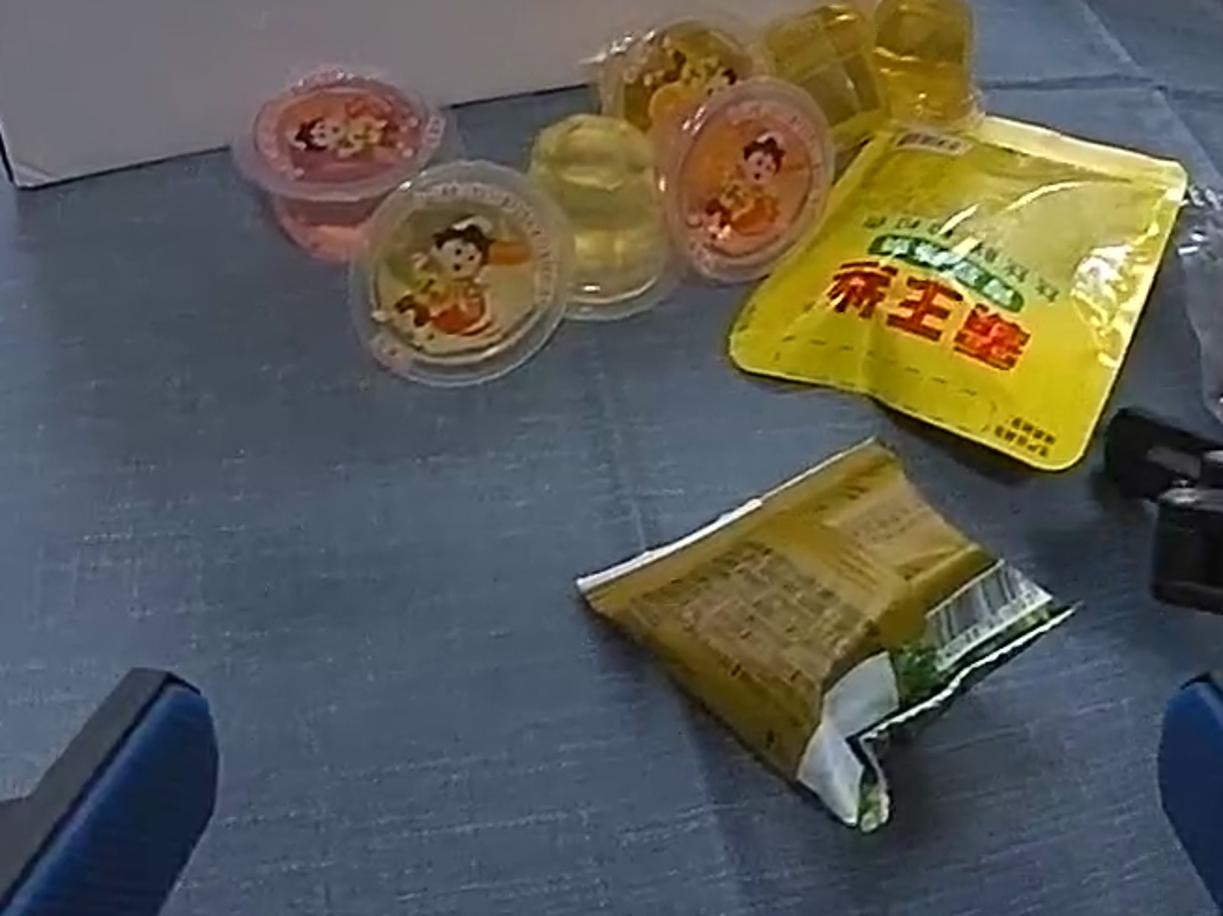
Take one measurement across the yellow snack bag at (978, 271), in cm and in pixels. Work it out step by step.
Real size ≈ 7.8 cm
Edge pixels: (823, 219), (1135, 324)
Size in the image = √((1135 - 823)² + (324 - 219)²) = 329 px
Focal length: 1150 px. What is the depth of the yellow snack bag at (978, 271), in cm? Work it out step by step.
Distance = focal length × real size / size in the image = 1150 × 7.8 / 329 = 27.3 cm
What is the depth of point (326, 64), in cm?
26.6
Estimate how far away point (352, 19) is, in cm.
26.0
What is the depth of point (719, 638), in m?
0.193
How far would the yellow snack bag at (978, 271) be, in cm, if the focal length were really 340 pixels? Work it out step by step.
Distance = focal length × real size / size in the image = 340 × 7.8 / 329 = 8.1 cm
